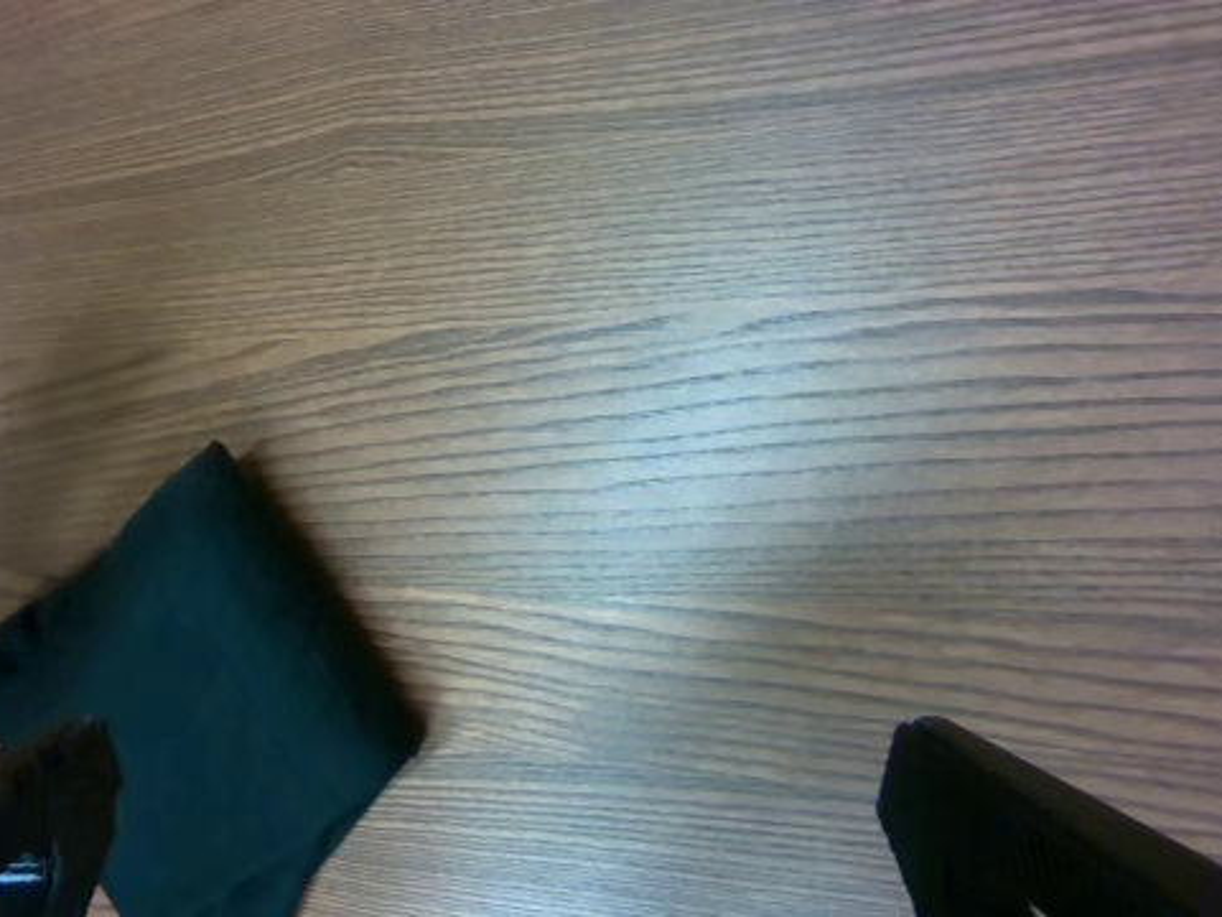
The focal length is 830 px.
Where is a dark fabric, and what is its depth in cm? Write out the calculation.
Position in the image: (197, 645)
Endpoints: (90, 565), (318, 868)
Size in the image = sqrt((318 - 90)^2 + (868 - 565)^2) = 379 px
True size: about 18.9 cm
Depth = focal length * true size / size in the image = 830 * 18.9 / 379 = 41.4 cm
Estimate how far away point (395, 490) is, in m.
0.389
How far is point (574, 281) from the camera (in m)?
0.362
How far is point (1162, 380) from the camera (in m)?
0.292
